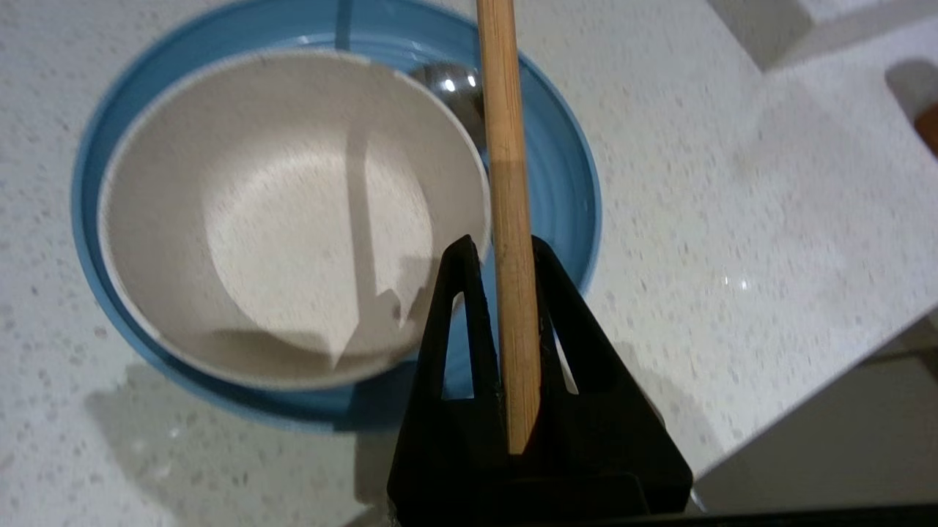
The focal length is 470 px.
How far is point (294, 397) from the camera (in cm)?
16.5
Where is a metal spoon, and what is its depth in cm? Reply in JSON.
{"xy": [451, 79], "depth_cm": 21.6}
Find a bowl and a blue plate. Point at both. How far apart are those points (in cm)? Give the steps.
Bowl: at (294, 189), depth ≈ 19.9 cm
Blue plate: at (399, 31), depth ≈ 23.2 cm
Gap in the image plane ≈ 9.2 cm
Depth gap = 23.2 - 19.9 = 3.3 cm
Total distance = sqrt(gap in the image plane^2 + depth gap^2) = sqrt(9.2^2 + 3.3^2) = 9.8 cm
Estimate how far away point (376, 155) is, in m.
0.20
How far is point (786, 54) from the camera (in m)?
0.29
